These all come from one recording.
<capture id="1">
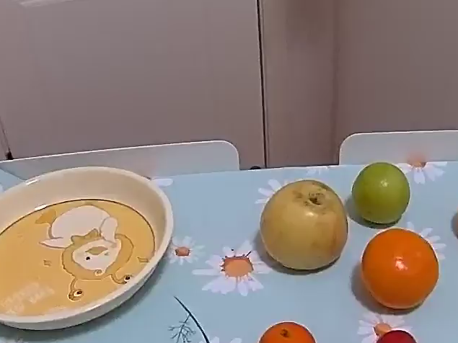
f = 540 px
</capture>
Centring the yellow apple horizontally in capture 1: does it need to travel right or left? left
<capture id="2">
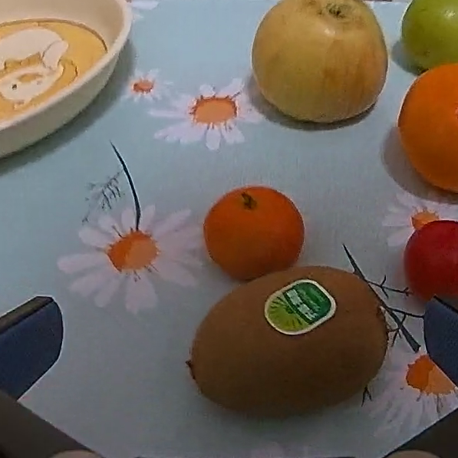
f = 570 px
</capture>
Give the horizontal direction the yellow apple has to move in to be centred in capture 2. left
